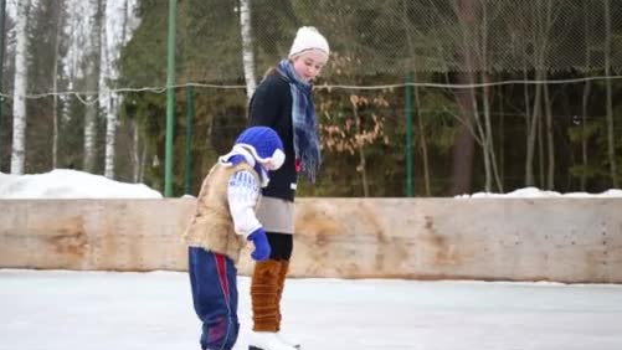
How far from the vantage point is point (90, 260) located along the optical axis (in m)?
9.03

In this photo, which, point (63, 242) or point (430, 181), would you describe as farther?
point (430, 181)

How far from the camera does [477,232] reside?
806cm

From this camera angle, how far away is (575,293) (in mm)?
7042

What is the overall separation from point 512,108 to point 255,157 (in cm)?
800

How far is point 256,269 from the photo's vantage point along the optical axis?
384 centimetres

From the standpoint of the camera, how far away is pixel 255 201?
3.16 meters

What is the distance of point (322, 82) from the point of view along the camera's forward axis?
9365 millimetres

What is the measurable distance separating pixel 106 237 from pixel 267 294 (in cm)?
553

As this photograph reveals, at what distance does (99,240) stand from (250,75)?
7.79 feet

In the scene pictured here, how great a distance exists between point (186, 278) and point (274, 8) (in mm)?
2991

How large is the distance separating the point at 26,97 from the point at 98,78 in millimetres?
1769

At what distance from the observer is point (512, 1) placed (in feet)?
28.3

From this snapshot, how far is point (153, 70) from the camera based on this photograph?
9.53m

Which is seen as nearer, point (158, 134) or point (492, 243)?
point (492, 243)

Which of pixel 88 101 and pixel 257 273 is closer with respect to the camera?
pixel 257 273

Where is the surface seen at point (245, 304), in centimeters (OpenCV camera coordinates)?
(-49, 96, 632)

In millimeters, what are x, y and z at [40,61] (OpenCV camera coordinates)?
(-4924, -2067, 15487)

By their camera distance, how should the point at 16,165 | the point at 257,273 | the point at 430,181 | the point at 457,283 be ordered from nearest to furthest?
1. the point at 257,273
2. the point at 457,283
3. the point at 430,181
4. the point at 16,165

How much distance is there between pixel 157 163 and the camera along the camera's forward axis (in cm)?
1296

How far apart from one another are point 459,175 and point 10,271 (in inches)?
220

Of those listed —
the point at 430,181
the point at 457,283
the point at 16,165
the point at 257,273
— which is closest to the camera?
the point at 257,273

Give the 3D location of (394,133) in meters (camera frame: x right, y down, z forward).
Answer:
(1.01, -0.50, 10.39)
